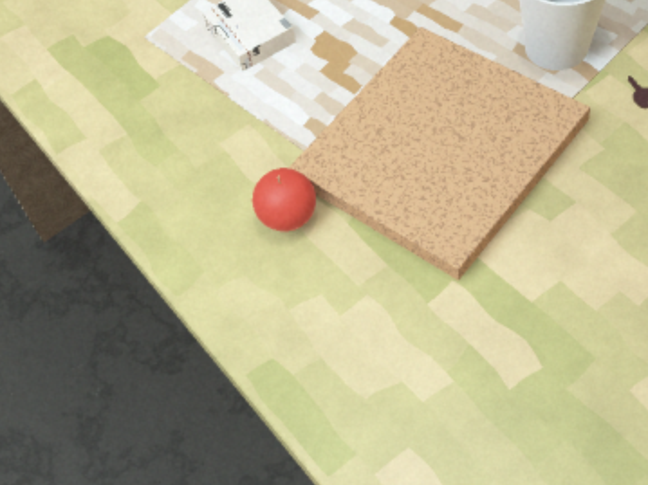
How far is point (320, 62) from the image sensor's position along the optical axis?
115.9 cm

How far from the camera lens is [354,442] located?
93.3cm

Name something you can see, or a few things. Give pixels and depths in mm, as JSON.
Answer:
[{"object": "box", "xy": [441, 148], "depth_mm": 1054}]

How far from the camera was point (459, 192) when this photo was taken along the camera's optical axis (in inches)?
40.38

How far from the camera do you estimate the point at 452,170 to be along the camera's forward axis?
1039 mm

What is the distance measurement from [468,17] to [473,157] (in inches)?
8.16

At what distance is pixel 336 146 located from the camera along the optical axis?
1069 millimetres

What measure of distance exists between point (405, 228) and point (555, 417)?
0.215 m

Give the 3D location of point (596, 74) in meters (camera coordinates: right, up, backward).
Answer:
(0.279, 0.173, -1.112)

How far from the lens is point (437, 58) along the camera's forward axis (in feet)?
3.657

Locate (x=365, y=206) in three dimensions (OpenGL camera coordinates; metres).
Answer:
(0.040, 0.035, -1.028)

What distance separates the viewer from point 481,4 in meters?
1.178

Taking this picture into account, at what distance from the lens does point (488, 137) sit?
105.5cm
